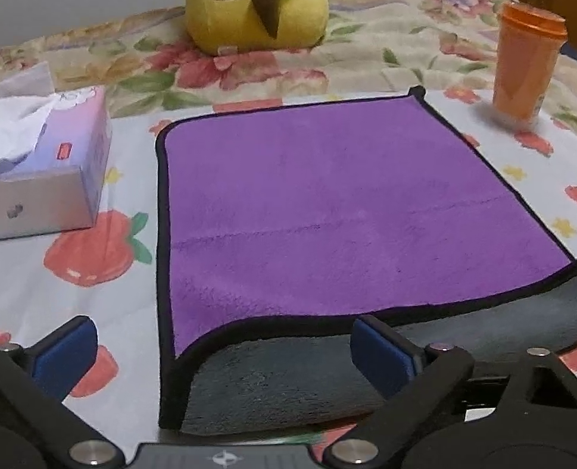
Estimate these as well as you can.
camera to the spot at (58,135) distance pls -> 290 mm
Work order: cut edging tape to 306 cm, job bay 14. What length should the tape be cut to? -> The tape should be cut to 306 cm.
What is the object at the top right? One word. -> Cup
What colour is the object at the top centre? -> The object at the top centre is yellow.
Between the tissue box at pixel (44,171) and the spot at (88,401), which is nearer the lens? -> the spot at (88,401)
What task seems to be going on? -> The robot seems to be handling or folding a cloth laid on the table.
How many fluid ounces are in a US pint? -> 16 fluid ounces
